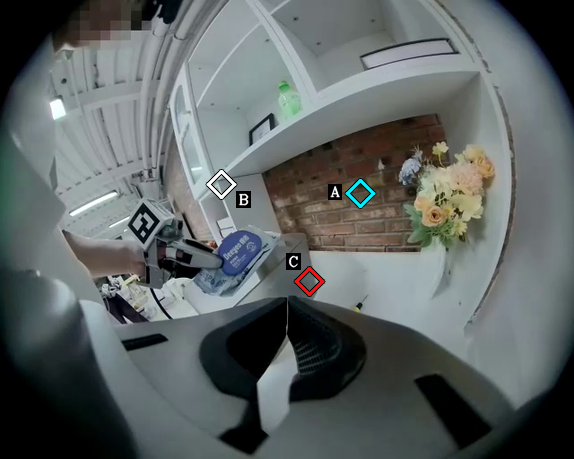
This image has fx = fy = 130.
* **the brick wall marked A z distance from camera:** 46.9 cm
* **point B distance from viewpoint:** 45.9 cm
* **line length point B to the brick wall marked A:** 52.1 cm
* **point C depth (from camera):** 42.9 cm
